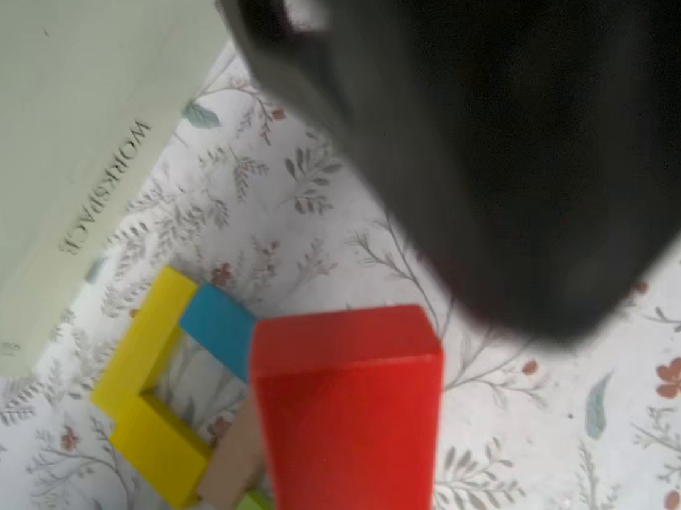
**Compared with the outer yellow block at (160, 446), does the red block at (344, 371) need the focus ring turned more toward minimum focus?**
yes

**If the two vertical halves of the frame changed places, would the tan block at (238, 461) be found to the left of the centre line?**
no

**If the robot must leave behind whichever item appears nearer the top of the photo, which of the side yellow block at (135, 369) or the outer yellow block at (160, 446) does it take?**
the outer yellow block

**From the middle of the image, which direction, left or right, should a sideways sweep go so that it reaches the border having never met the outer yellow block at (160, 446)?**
right

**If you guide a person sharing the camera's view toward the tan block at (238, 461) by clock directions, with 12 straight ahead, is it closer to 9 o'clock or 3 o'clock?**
9 o'clock

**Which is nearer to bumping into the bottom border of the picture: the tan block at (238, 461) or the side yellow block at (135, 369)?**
the tan block

